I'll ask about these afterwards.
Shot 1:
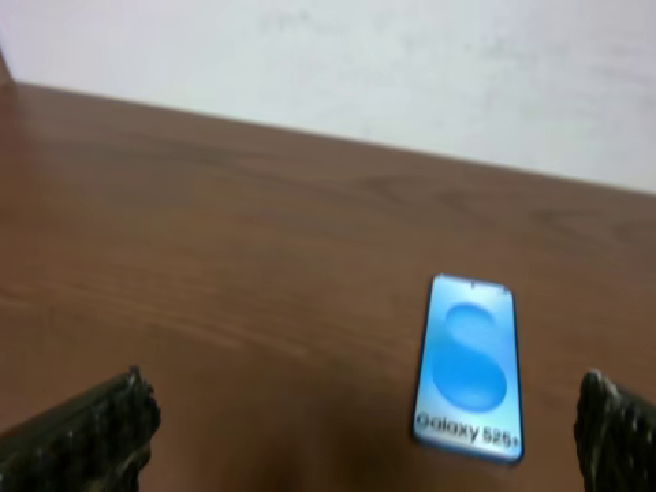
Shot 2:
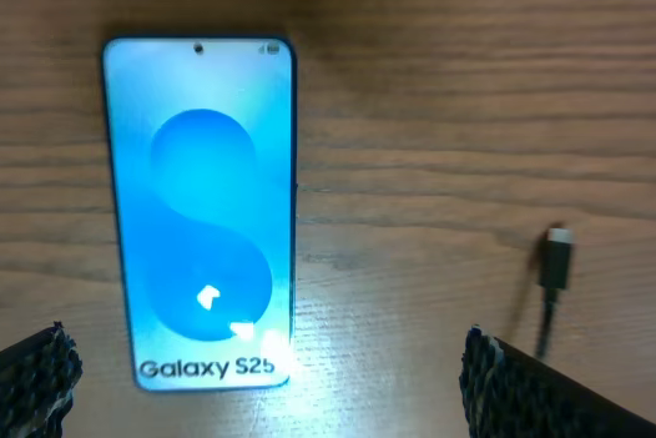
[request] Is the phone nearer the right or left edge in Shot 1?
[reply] Right.
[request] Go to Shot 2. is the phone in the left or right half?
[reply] Left.
